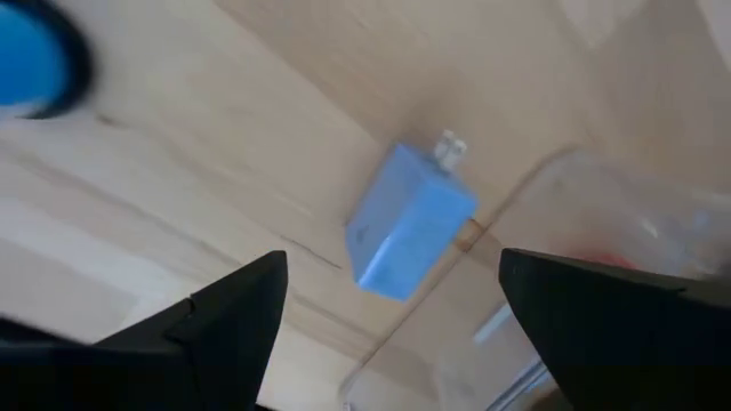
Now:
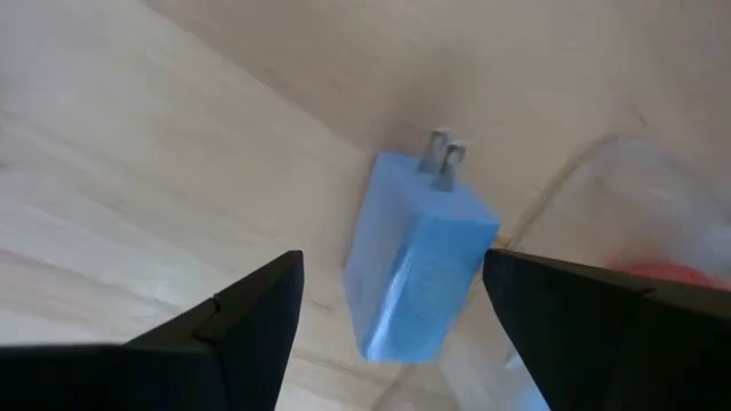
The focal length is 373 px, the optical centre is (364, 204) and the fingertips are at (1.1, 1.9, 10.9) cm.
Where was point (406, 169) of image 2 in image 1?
[416, 156]
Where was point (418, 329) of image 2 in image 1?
[402, 272]
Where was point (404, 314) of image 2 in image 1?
[392, 260]
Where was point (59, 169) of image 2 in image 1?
[145, 129]
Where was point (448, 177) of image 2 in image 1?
[444, 166]
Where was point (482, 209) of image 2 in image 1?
[467, 193]
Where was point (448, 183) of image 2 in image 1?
[446, 171]
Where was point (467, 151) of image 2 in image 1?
[464, 150]
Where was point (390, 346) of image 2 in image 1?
[378, 280]
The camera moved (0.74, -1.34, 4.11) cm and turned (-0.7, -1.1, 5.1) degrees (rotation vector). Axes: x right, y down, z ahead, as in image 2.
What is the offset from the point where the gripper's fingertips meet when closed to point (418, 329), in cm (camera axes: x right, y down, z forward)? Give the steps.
Match in image 1: (402, 272)
Lens distortion: small
With the camera's turn undone = (402, 272) rotated by (0.7, 1.1, -5.1) degrees = (415, 263)
Parallax in y = 263 - 329 = -66 px
Pixels from centre = 263 - 204 = 59 px
Depth = (focal length * move down - pixels from centre * move ahead) / parallax = (373 * (-1.34) - 59 * 4.11) / (-66) = (-499.82 - 242.49) / (-66) = -742.31 / (-66) = 11.2 cm
Right of the camera = (x - centre x) * depth / focal length = (418 - 364) * 11.2 / 373 = 1.6 cm
Down from the camera = (y - centre y) * depth / focal length = (329 - 204) * 11.2 / 373 = 3.8 cm
Offset = (right, down, depth) - fingertips = (1.6, 3.8, 11.2) - (1.1, 1.9, 10.9) = (0.5, 1.9, 0.3) cm
Between the fingers? no
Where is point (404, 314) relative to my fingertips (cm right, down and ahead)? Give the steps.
Match in image 1: (392, 260)
Lens distortion: small
With the camera's turn undone = (392, 260) rotated by (0.7, 1.1, -5.1) degrees = (404, 252)
Parallax in y = 252 - 314 = -62 px
Pixels from centre = 252 - 204 = 48 px
Depth = (focal length * move down - pixels from centre * move ahead) / parallax = (373 * (-1.34) - 48 * 4.11) / (-62) = (-499.82 - 197.28) / (-62) = -697.1 / (-62) = 11.2 cm
Right of the camera = (x - centre x) * depth / focal length = (404 - 364) * 11.2 / 373 = 1.2 cm
Down from the camera = (y - centre y) * depth / focal length = (314 - 204) * 11.2 / 373 = 3.3 cm
Offset = (right, down, depth) - fingertips = (1.2, 3.3, 11.2) - (1.1, 1.9, 10.9) = (0.1, 1.4, 0.3) cm
Between the fingers? maybe
